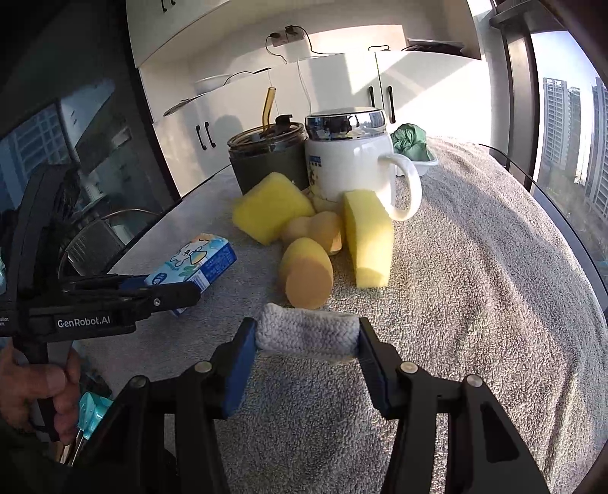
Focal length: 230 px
Using the camera axes x right, y down, z forward, what are the x, y, z coordinates of the blue tissue pack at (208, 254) in centimeters?
(-7.7, -0.7, 17.5)
